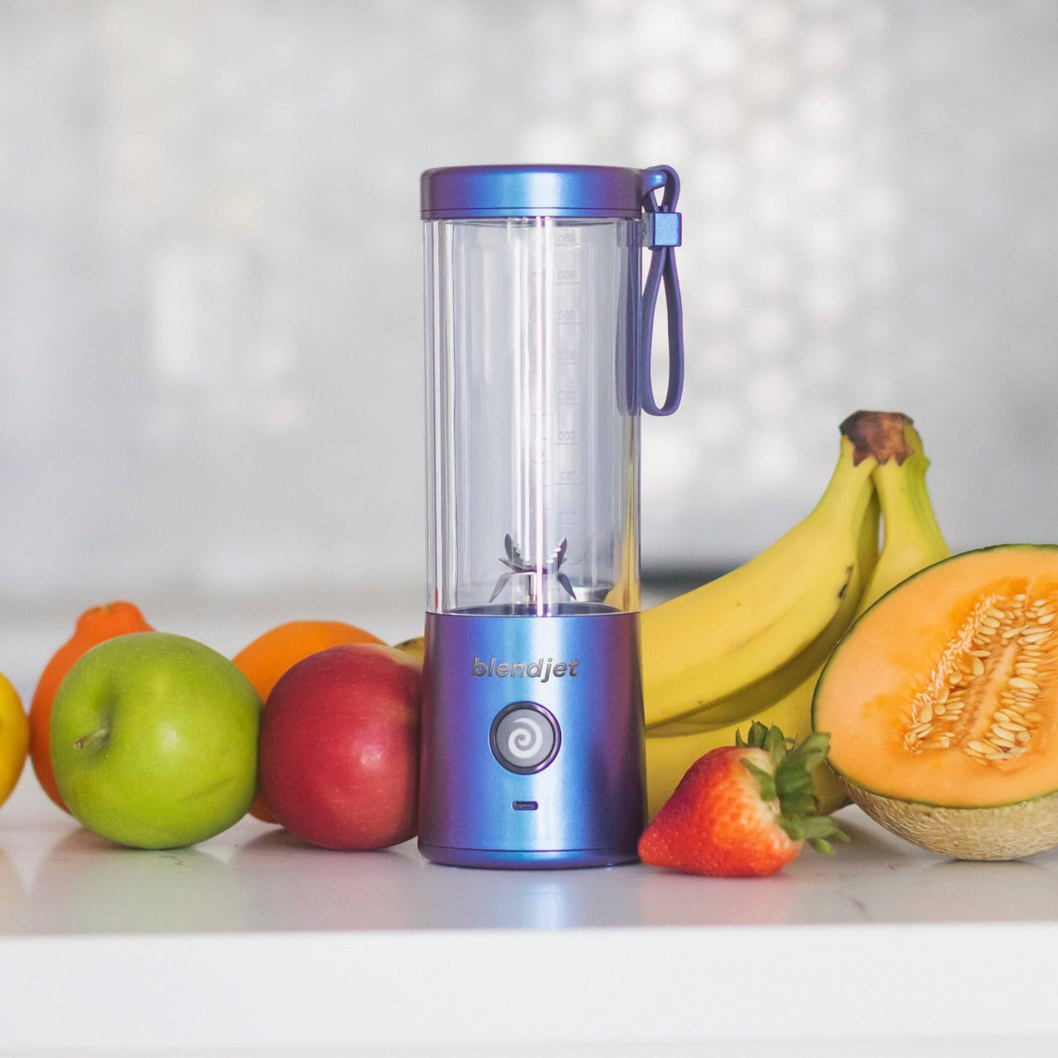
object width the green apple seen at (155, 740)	2.8 in
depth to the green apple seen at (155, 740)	29.3 in
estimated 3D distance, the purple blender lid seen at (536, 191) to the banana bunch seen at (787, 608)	7.4 in
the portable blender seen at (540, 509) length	9.0 in
